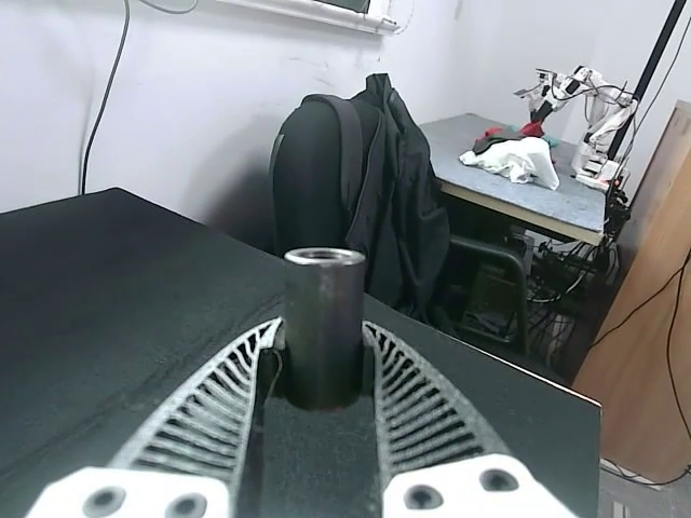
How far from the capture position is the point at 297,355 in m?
0.122

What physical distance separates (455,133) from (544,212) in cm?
67.8

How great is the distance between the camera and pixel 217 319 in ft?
1.424

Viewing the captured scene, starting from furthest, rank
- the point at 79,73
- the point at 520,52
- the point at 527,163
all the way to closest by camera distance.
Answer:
1. the point at 520,52
2. the point at 527,163
3. the point at 79,73

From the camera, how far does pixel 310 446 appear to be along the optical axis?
332 millimetres

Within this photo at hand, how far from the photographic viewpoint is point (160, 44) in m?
0.622

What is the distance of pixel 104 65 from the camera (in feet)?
1.846

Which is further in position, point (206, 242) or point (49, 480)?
point (206, 242)

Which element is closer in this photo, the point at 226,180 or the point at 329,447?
the point at 329,447

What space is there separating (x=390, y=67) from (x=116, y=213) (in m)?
0.915

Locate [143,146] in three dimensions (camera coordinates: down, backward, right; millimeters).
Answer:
(-151, -650, -284)

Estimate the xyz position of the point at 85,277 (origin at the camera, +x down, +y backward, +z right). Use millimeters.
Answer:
(17, -446, -247)

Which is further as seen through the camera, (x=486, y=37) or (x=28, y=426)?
(x=486, y=37)

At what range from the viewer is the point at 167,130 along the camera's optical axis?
68.0cm

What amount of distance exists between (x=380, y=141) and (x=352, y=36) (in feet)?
1.025

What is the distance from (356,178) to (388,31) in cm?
55.5

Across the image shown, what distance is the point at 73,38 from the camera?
1.704 feet

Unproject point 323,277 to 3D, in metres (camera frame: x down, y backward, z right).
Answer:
(0.004, -0.117, -0.008)

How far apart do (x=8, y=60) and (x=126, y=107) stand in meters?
0.150

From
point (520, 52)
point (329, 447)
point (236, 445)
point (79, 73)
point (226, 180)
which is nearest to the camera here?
point (236, 445)

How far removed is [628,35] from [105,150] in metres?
1.877

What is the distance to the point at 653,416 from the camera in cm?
109.0

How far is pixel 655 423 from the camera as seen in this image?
109.3cm
